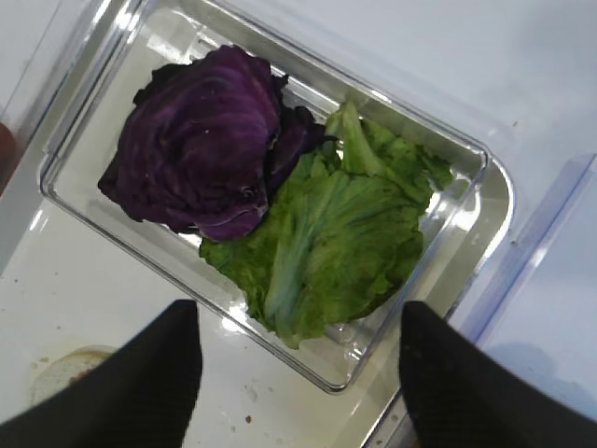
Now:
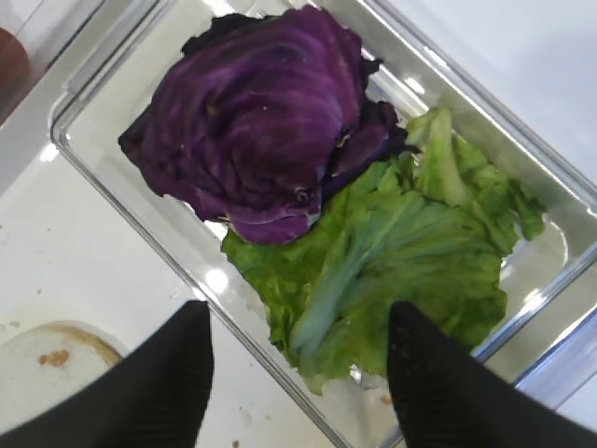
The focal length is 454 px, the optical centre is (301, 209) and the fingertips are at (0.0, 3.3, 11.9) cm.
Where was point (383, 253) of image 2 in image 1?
[325, 225]
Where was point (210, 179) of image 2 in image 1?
[174, 198]
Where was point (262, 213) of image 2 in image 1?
[221, 215]
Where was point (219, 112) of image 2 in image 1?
[170, 142]
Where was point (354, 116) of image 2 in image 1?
[275, 122]
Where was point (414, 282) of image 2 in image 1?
[354, 242]
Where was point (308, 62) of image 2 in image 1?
[231, 88]
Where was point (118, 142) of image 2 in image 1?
[98, 186]
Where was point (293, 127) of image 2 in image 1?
[231, 141]
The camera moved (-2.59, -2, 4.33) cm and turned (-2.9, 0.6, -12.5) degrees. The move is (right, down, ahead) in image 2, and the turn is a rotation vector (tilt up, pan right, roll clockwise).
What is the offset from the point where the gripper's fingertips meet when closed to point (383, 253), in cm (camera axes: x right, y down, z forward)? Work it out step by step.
In image 1: (325, 225)
Lens distortion: small
Corrected for the turn = (325, 225) rotated by (2.9, -0.6, 12.5) degrees = (319, 206)
Disparity in x = 319 - 383 = -64 px
Pixels from centre = 319 - 301 = 18 px
Depth = (focal length * move right - pixels from centre * move ahead) / disparity = (454 * (-2.59) - 18 * 4.33) / (-64) = (-1175.86 - 77.94) / (-64) = -1253.8 / (-64) = 19.6 cm
Right of the camera = (x - centre x) * depth / focal length = (383 - 301) * 19.6 / 454 = 3.5 cm
Down from the camera = (y - centre y) * depth / focal length = (253 - 209) * 19.6 / 454 = 1.9 cm
Offset = (right, down, depth) - fingertips = (3.5, 1.9, 19.6) - (0.0, 3.3, 11.9) = (3.5, -1.4, 7.7) cm
Between the fingers? no
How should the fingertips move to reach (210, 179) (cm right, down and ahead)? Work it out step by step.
In image 1: (174, 198)
Lens distortion: small
Corrected for the turn = (174, 198) rotated by (2.9, -0.6, 12.5) degrees = (176, 147)
Disparity in x = 176 - 210 = -34 px
Pixels from centre = 176 - 301 = -125 px
Depth = (focal length * move right - pixels from centre * move ahead) / disparity = (454 * (-2.59) - (-125) * 4.33) / (-34) = (-1175.86 - (-541.25)) / (-34) = -634.61 / (-34) = 18.7 cm
Right of the camera = (x - centre x) * depth / focal length = (210 - 301) * 18.7 / 454 = -3.7 cm
Down from the camera = (y - centre y) * depth / focal length = (179 - 209) * 18.7 / 454 = -1.2 cm
Offset = (right, down, depth) - fingertips = (-3.7, -1.2, 18.7) - (0.0, 3.3, 11.9) = (-3.7, -4.5, 6.8) cm
Between the fingers? no
